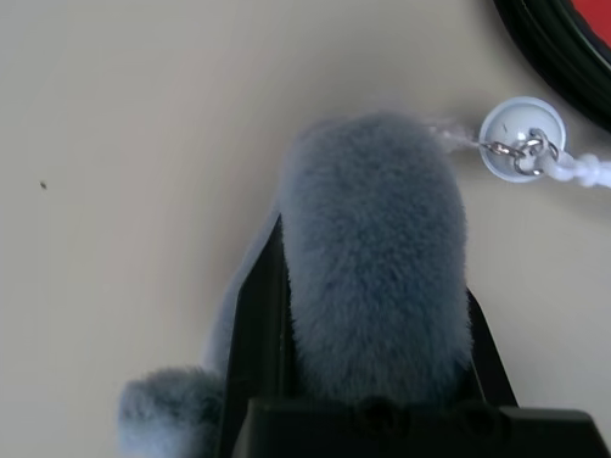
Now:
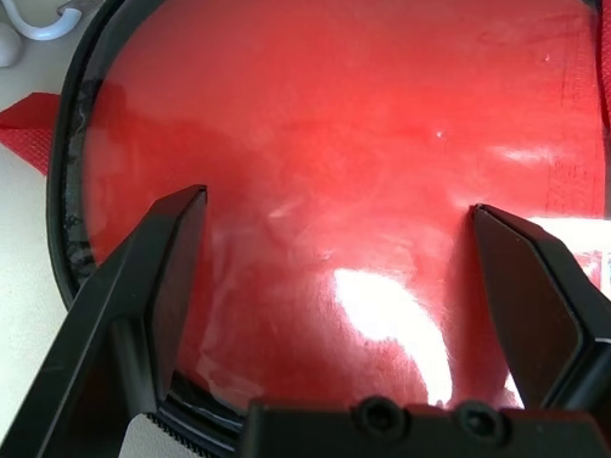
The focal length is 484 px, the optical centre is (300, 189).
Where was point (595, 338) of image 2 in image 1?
on the gripper
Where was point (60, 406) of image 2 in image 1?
on the gripper
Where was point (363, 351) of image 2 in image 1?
out of view
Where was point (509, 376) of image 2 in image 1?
out of view
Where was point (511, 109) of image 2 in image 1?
out of view
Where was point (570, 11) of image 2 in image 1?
out of view
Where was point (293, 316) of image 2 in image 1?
out of view
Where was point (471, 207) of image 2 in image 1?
out of view
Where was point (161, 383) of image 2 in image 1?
on the gripper
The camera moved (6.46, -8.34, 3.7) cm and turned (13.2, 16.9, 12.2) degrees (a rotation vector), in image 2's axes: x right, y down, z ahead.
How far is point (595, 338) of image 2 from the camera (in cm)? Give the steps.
Match in image 1: it moves with the camera, so can't triangulate
Depth ≈ 7.6 cm
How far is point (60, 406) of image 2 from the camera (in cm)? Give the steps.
Match in image 1: it moves with the camera, so can't triangulate
Depth ≈ 6.3 cm
